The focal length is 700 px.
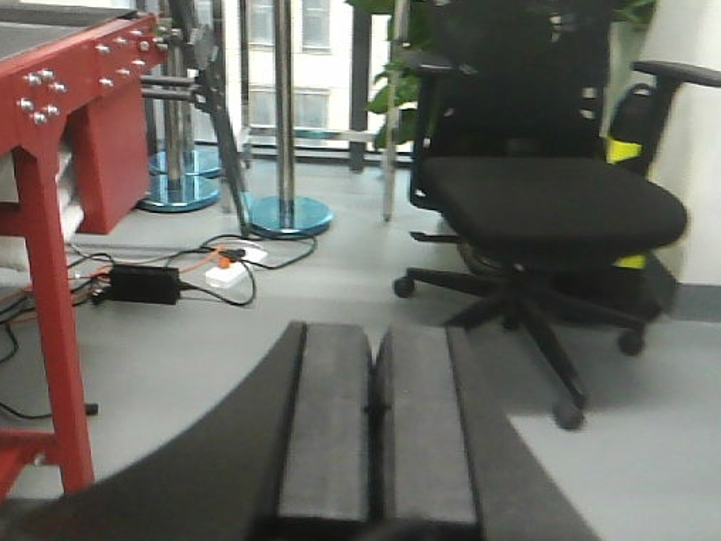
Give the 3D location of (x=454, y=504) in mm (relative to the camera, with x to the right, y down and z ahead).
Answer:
(10, 25, 78)

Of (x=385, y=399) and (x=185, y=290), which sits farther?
(x=185, y=290)

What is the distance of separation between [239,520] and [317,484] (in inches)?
0.59

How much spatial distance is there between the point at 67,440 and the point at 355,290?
0.95 metres

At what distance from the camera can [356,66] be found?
2.77 meters

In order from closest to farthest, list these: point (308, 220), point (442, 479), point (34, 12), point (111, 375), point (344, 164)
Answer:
point (442, 479) → point (34, 12) → point (111, 375) → point (308, 220) → point (344, 164)

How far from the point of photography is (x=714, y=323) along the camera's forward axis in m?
1.89

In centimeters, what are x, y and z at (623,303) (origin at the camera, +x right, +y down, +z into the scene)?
(69.2, 8.4, 186.6)

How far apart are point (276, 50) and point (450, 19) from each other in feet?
2.21

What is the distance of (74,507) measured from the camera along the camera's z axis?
0.07 metres

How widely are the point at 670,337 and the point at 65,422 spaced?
4.691 ft

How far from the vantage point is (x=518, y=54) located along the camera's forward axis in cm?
162.0

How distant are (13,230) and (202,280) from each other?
3.146 ft

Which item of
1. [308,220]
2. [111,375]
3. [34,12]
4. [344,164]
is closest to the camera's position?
[34,12]

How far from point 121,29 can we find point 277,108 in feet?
3.10

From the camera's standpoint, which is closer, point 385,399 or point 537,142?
point 385,399

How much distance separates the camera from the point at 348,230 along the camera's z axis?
2339mm

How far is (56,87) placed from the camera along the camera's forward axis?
964 millimetres

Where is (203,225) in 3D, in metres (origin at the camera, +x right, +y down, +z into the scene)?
(-0.520, -0.152, 2.336)

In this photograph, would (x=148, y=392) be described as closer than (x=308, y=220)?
Yes

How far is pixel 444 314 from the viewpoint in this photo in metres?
1.88

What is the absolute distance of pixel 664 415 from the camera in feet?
5.04

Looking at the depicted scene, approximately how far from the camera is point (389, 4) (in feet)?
7.45
